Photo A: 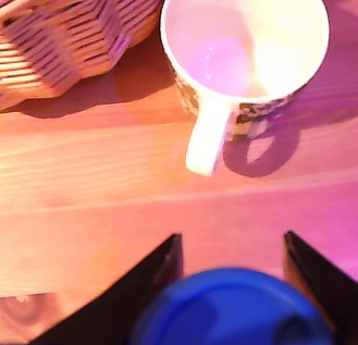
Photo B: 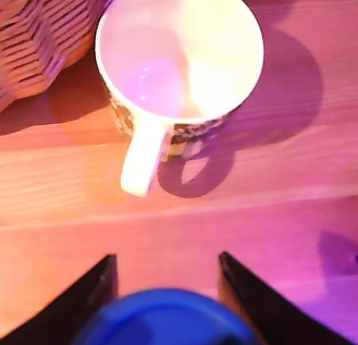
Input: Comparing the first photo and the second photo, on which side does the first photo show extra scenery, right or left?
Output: left
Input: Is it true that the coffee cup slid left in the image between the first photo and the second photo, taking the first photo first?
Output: yes
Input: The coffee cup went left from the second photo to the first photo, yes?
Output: no
